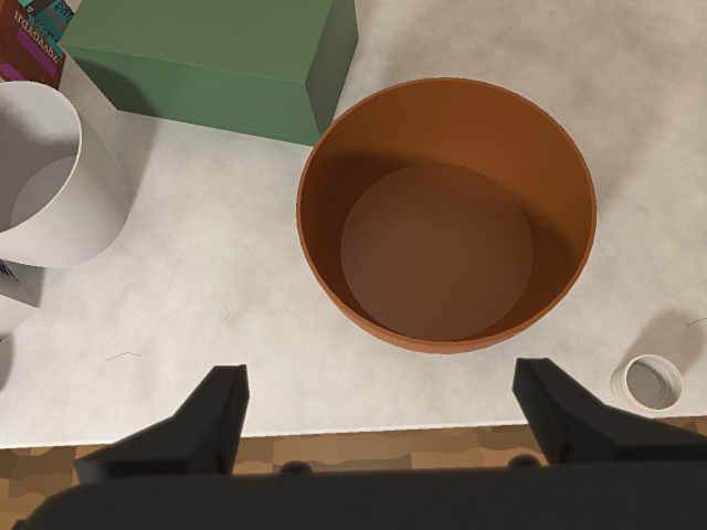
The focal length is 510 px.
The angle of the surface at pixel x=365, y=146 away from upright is 11°.
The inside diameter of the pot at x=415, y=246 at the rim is 160 millimeters.
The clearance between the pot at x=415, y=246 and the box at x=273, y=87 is 35 millimeters.
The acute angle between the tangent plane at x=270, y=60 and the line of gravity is 90°.
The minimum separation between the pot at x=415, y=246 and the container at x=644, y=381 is 58 millimeters.
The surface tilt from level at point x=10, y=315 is 90°.
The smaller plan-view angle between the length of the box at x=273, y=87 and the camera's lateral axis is 15°.
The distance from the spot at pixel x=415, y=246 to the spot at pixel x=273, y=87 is 142 millimeters.
